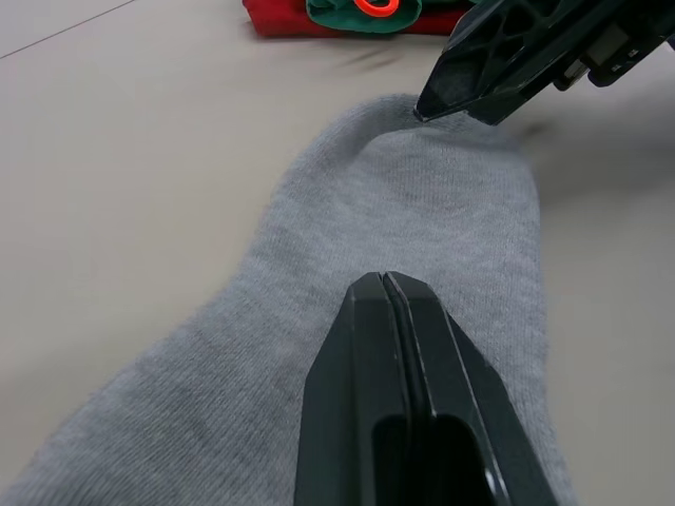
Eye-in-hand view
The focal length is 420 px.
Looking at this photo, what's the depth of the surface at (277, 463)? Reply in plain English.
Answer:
The depth of the surface at (277, 463) is 7.4 centimetres.
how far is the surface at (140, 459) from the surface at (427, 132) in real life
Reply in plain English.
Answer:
The surface at (140, 459) lies at a distance from the surface at (427, 132) of about 13.2 centimetres.
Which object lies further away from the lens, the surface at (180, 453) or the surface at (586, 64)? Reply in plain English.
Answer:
Of the surface at (180, 453) and the surface at (586, 64), the one sitting further away is the surface at (586, 64).
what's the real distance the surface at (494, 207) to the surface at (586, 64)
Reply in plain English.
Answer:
The distance separating the surface at (494, 207) and the surface at (586, 64) is roughly 6.6 centimetres.
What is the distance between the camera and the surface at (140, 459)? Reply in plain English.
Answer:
In this image, the depth of the surface at (140, 459) is roughly 6.5 centimetres.
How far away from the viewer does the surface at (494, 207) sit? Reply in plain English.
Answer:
Measured from the camera, the surface at (494, 207) is 12.3 centimetres away.
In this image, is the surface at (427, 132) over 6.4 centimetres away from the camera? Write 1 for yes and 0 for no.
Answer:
1
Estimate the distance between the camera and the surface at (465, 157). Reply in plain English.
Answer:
The distance between the lens and the surface at (465, 157) is 14.0 centimetres.
